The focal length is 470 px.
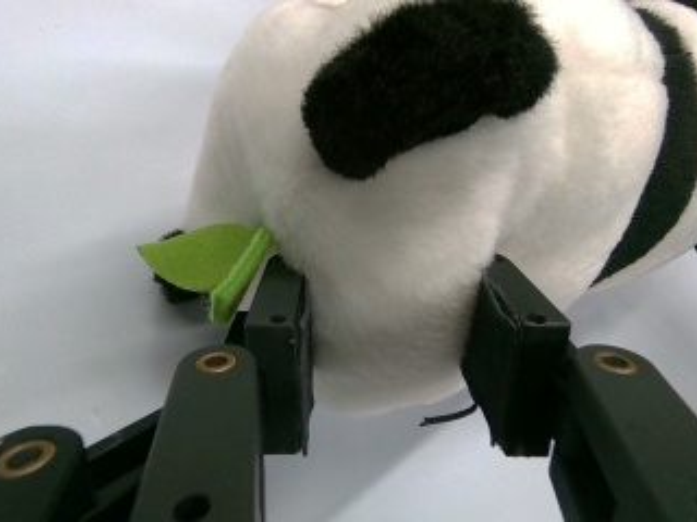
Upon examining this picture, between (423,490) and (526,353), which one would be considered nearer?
(526,353)

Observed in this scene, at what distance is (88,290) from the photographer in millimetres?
145

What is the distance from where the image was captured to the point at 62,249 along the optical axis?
147 mm

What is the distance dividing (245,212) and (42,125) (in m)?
0.114

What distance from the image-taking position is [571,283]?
0.376 feet

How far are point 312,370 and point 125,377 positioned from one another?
0.076 metres

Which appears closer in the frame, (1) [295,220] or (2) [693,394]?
(1) [295,220]

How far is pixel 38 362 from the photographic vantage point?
12.9cm

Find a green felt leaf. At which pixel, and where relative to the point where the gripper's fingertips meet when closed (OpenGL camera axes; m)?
[199, 255], offset (-0.042, 0.008, 0.010)

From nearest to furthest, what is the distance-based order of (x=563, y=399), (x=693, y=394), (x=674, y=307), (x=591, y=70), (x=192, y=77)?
(x=563, y=399) → (x=591, y=70) → (x=192, y=77) → (x=693, y=394) → (x=674, y=307)

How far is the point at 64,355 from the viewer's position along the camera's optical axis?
133mm

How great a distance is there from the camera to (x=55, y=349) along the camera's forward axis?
0.133 metres

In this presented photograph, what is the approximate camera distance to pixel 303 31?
0.272 feet

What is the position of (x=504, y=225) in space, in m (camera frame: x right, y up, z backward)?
(0.031, 0.007, -0.094)

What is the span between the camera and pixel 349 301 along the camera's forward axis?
0.089 metres

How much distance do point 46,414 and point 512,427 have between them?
118mm

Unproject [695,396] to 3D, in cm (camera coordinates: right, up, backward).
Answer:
(24.2, -9.5, -32.9)

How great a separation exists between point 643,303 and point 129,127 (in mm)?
366
